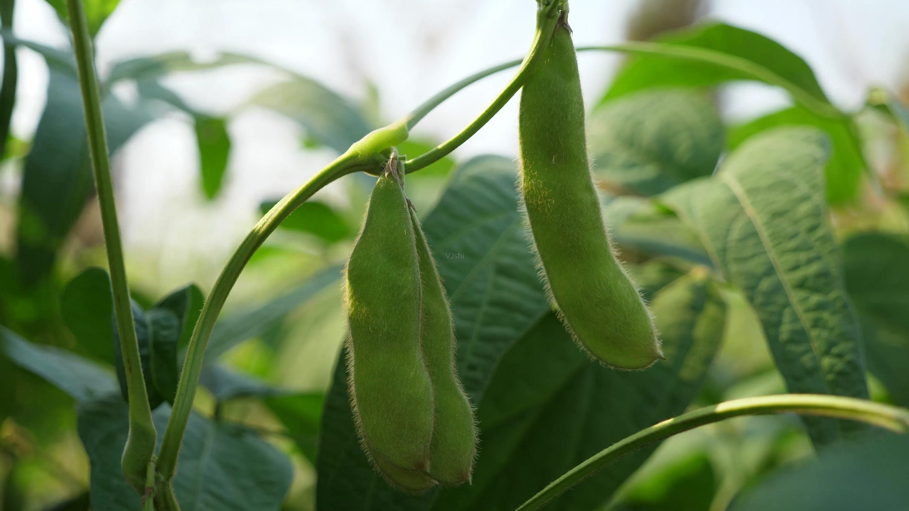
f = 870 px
length of the soybean pod at <388, 336> (inches) = 2
the soybean pod at <388, 336> depth (inches) = 5
less depth (the broad green leaf at <782, 261> vs the fuzzy green pod at <575, 215>) = fuzzy green pod
the dark green leaf at <477, 312> distance to camera (inches) = 6
the fuzzy green pod at <575, 215> major axis length (inches) = 2
